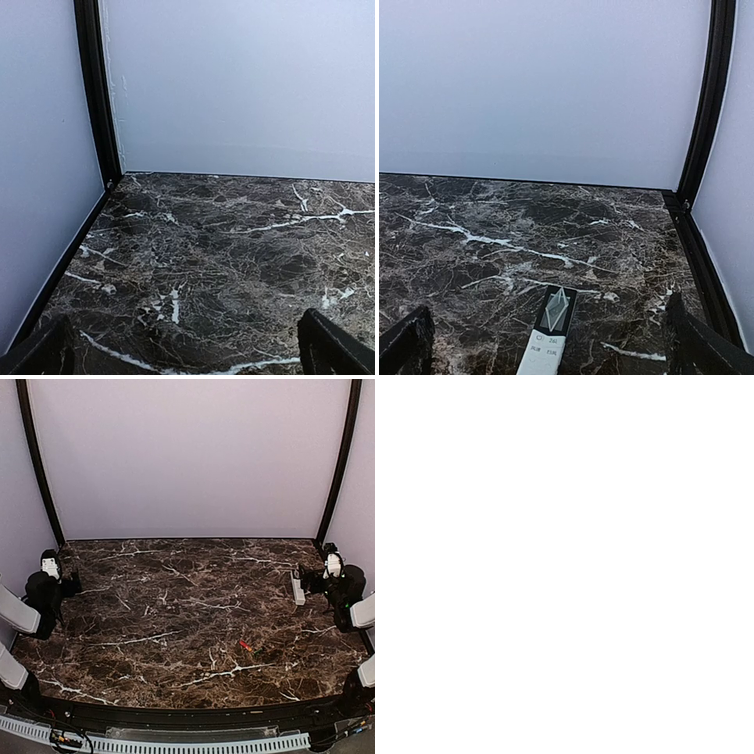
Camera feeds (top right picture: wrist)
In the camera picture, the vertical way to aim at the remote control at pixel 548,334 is down.
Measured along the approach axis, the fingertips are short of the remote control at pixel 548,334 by 6.6 centimetres.
